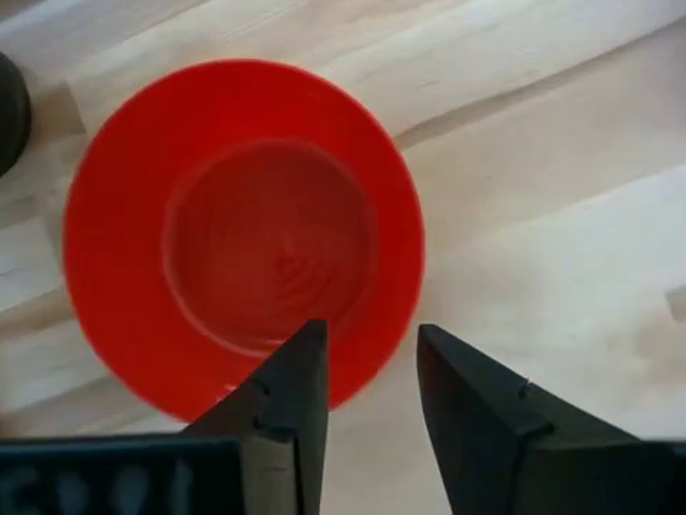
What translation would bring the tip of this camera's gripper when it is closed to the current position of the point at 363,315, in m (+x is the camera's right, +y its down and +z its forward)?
(0.000, 0.002, 0.071)

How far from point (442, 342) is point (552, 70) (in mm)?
132

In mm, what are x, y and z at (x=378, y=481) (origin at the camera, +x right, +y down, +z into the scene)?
(14, 92, 188)

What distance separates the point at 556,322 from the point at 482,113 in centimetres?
8.5

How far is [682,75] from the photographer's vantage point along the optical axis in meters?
0.169

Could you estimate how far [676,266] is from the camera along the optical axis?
17.2 centimetres

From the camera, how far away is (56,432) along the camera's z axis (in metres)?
0.203

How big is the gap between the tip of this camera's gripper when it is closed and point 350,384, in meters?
0.043

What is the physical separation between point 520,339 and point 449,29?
12.2cm

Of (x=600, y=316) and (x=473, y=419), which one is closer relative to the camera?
(x=473, y=419)

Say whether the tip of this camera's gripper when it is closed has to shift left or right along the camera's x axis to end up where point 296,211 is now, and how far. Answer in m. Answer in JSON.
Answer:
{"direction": "left", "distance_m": 0.027}

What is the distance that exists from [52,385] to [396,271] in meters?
0.163

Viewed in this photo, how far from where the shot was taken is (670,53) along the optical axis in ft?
0.556

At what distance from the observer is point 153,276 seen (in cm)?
18.0

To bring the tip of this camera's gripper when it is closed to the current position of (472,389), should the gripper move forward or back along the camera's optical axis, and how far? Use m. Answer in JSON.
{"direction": "back", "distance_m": 0.036}

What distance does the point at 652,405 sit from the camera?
175 millimetres

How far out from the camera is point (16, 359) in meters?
0.204

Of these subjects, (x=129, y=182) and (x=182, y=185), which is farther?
(x=182, y=185)

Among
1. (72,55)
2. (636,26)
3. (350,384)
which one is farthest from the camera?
(72,55)

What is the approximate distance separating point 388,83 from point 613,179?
0.303ft

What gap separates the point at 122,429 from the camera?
200mm

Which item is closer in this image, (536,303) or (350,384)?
(350,384)

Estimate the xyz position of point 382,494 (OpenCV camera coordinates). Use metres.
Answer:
(0.016, 0.097, 0.188)

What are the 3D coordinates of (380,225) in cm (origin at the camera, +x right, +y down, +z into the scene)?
(1.4, -1.2, 17.7)

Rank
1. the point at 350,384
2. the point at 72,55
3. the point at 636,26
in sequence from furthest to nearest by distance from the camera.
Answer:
the point at 72,55
the point at 636,26
the point at 350,384

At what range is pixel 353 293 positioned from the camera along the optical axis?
18.5cm

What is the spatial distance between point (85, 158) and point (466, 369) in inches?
5.24
